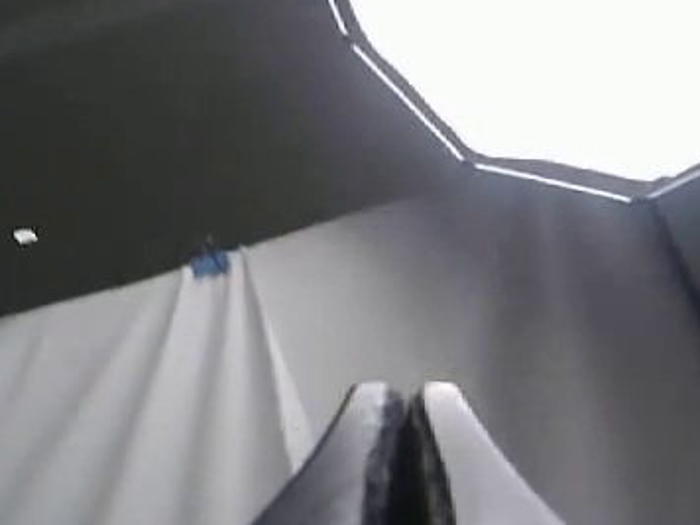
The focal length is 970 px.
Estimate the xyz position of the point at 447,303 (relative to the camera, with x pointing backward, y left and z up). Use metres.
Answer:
(-1.342, -0.135, -0.057)

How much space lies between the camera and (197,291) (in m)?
1.387

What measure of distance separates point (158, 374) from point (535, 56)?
646 millimetres

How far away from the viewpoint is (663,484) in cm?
117.7

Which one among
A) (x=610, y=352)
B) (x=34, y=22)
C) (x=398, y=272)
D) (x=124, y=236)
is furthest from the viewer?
(x=124, y=236)

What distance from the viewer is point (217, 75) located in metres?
3.726

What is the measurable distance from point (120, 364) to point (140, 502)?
199 mm

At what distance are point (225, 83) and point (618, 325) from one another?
2.681 meters

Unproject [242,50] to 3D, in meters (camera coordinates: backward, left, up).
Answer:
(-3.641, 0.402, 0.798)

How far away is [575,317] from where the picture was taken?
130.8cm

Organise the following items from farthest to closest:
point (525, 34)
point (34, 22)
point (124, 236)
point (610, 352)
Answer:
point (124, 236), point (34, 22), point (610, 352), point (525, 34)

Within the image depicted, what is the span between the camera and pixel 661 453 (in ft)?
3.929

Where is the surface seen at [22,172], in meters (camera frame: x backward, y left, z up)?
(-3.944, 1.306, 0.364)

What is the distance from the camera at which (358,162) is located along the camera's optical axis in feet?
11.217

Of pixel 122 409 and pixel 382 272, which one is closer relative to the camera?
pixel 122 409

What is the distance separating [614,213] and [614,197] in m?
0.262

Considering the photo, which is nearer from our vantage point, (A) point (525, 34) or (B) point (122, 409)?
(A) point (525, 34)

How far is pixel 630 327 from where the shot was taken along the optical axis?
1294 millimetres

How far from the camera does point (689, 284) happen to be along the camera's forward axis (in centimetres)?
132.9

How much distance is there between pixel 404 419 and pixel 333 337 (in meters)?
1.232

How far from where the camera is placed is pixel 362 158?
11.235 ft

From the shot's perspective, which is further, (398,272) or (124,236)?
(124,236)

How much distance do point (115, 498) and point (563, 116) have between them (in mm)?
714
